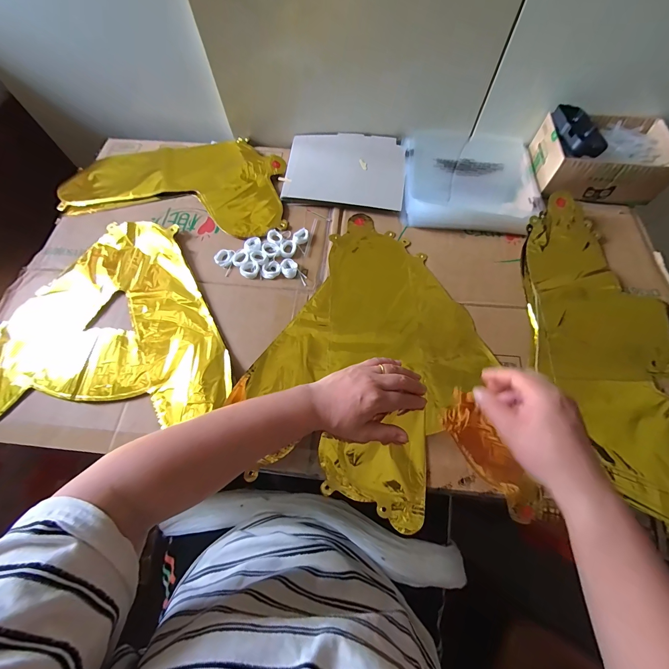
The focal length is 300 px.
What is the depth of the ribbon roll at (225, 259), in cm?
47.1
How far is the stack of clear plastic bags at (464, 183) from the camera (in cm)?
52.4
